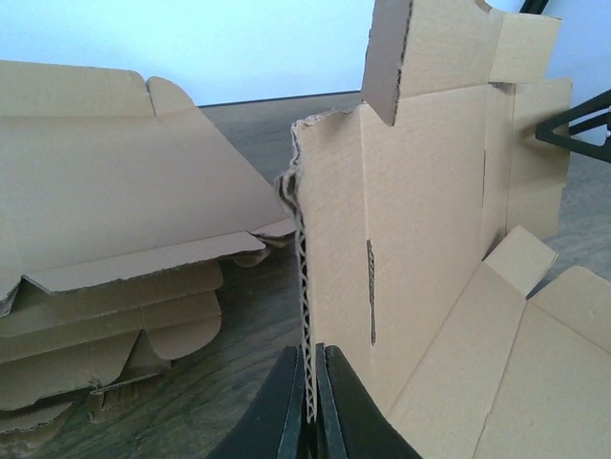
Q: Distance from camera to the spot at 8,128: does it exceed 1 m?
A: nope
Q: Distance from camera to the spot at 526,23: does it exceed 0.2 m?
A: yep
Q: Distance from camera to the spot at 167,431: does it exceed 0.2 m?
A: yep
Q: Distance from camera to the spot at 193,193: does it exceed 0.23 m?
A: yep
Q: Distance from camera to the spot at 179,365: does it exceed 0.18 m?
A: yep
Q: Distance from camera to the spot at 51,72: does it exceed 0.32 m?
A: yep
